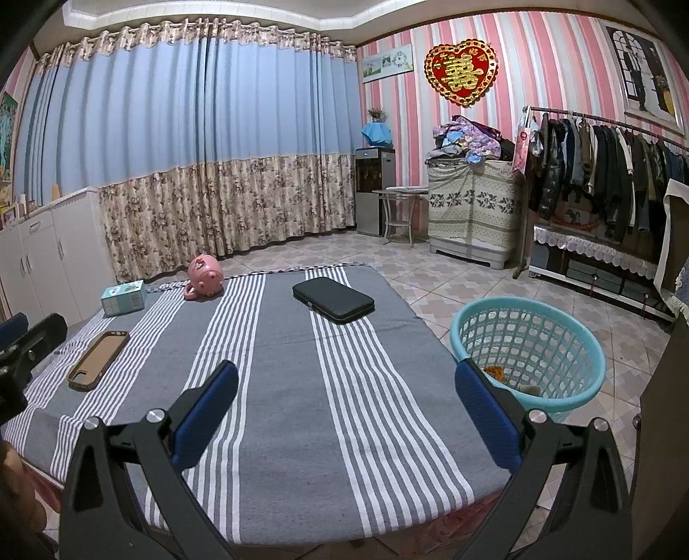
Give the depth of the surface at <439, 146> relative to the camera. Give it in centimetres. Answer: 205.1 centimetres
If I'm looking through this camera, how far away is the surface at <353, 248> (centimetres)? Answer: 256.8 centimetres
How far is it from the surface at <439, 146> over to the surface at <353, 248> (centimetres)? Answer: 127.9 centimetres
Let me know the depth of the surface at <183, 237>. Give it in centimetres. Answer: 209.2 centimetres
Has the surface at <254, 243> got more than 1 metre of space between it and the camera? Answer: Yes
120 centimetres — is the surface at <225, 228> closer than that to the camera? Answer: No
